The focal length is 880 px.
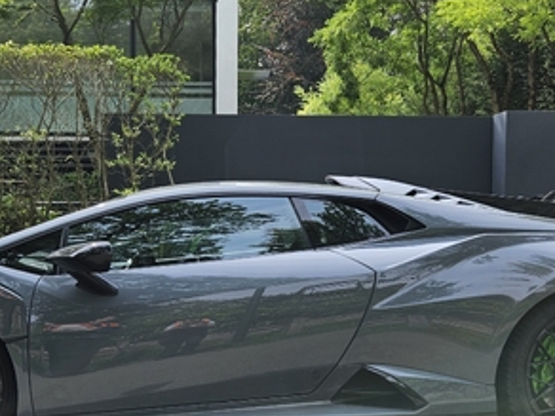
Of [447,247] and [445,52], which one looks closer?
[447,247]

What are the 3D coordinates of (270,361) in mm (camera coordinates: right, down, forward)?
(-31, 671, 3820)

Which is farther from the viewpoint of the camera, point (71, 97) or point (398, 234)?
point (71, 97)

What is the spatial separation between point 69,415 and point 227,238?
1.06 metres

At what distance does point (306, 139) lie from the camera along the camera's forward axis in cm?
1061

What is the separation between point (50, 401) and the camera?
372cm

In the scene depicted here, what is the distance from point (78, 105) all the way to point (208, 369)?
19.4 feet

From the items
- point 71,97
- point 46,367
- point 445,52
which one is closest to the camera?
point 46,367

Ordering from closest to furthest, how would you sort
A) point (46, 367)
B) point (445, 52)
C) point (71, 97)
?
point (46, 367) < point (71, 97) < point (445, 52)

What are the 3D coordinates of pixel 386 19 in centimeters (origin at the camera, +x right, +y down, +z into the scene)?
(229, -396, 1880)

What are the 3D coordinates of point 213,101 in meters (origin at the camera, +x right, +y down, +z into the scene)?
(-1.39, -2.30, 19.00)

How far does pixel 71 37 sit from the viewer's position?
1672cm

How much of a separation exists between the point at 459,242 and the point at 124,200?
5.20 ft

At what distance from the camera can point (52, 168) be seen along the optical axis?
29.4 feet

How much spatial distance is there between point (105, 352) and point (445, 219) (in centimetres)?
171

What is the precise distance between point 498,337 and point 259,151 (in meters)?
6.79

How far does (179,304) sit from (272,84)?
3024 centimetres

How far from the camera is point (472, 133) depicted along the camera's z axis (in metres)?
11.0

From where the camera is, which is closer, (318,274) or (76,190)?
(318,274)

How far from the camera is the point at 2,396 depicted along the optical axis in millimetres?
3737

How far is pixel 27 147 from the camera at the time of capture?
8871 mm

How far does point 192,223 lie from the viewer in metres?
4.11

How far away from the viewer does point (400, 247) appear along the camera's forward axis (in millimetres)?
4113
